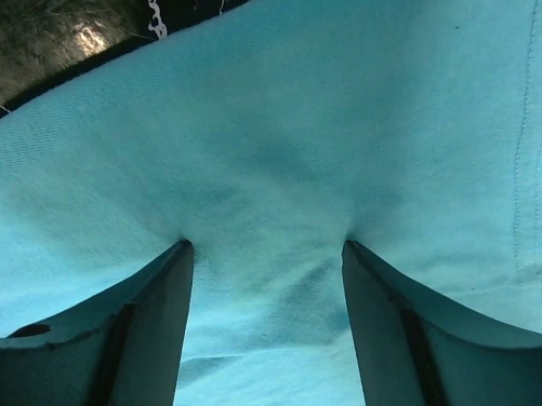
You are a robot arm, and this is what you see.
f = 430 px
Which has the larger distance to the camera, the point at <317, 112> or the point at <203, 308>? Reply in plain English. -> the point at <203, 308>
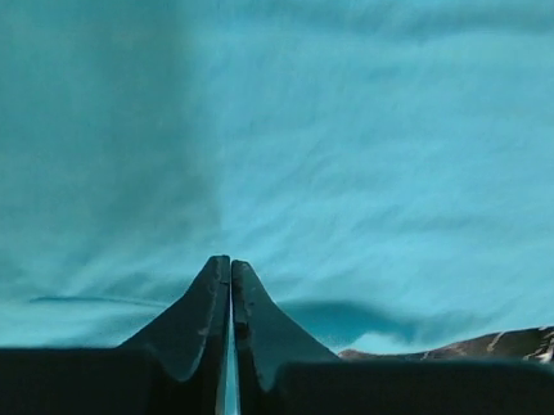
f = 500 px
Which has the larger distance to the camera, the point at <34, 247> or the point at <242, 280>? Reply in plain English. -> the point at <34, 247>
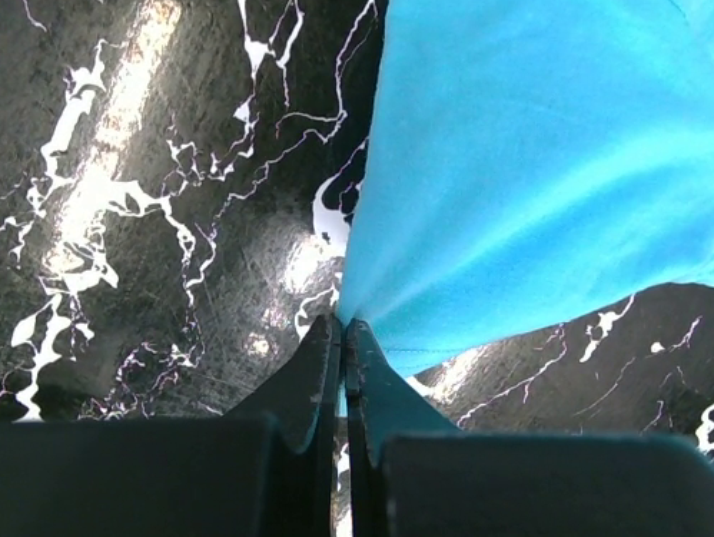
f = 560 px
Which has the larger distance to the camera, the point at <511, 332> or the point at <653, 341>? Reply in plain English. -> the point at <653, 341>
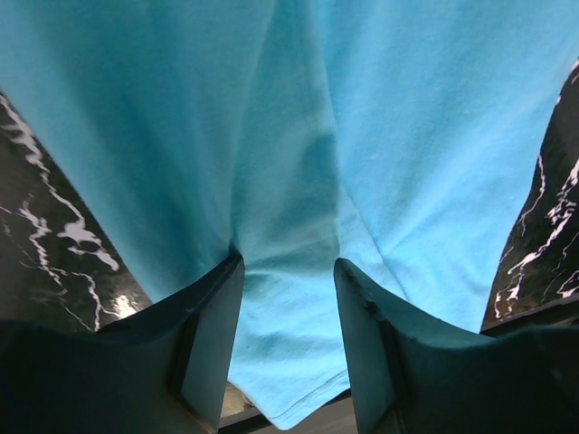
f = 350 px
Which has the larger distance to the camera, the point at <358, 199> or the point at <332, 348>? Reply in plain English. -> the point at <332, 348>
